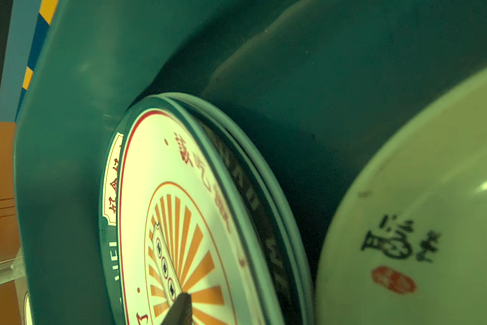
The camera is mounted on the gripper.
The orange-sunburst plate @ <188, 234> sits 4.3 cm from the gripper's fingertips.
